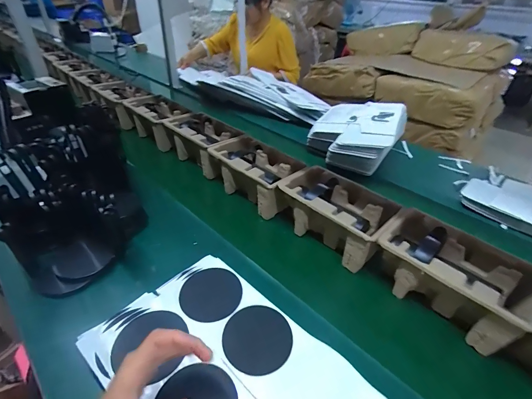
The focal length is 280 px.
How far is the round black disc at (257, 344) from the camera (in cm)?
38.6
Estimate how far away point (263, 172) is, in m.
0.67
